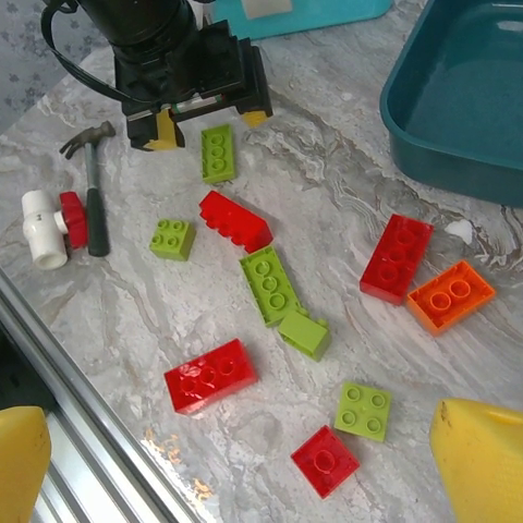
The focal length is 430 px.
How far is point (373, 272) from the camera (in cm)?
31.5
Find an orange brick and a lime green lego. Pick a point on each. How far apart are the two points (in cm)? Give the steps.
Orange brick: pixel (459, 291), depth ~ 29.7 cm
Lime green lego: pixel (365, 405), depth ~ 28.0 cm
Difference across the image ~ 10.3 cm
Depth difference = 29.7 - 28.0 = 1.7 cm
Total distance = sqrt(difference across the image**2 + depth difference**2) = sqrt(10.3**2 + 1.7**2) = 10.4 cm
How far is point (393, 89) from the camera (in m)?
0.334
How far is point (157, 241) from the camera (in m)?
0.386
